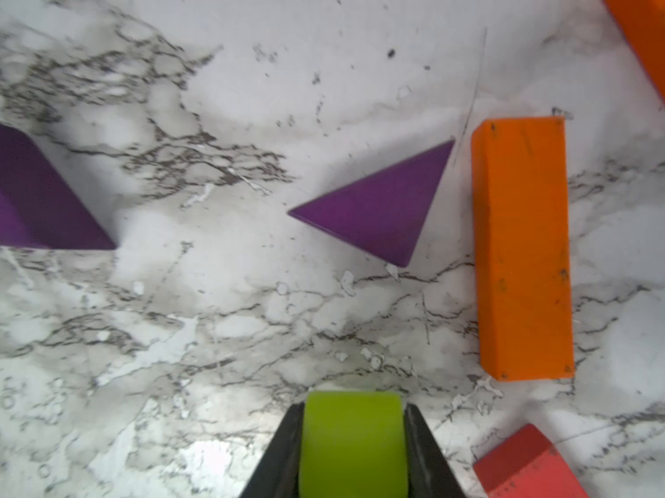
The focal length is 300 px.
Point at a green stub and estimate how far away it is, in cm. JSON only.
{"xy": [354, 475], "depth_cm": 7.5}
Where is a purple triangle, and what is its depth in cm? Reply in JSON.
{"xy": [371, 214], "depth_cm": 9.3}
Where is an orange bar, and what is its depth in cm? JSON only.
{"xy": [519, 148], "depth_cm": 10.7}
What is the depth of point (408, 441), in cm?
7.9
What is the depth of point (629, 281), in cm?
12.0
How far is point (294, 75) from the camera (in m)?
0.121
